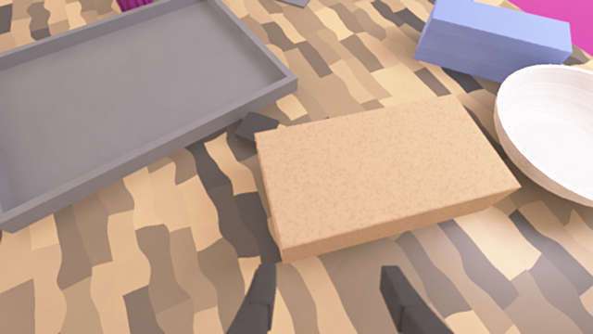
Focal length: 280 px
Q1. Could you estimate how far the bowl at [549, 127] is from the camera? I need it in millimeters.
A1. 235 mm.

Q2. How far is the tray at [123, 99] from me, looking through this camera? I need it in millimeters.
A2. 242 mm.

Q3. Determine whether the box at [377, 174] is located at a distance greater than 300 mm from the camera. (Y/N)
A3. N.

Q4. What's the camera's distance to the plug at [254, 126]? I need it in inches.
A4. 8.8 in.

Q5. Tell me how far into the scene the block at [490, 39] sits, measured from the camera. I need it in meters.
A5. 0.239 m.

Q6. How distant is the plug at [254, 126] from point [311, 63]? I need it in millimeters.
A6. 97 mm.

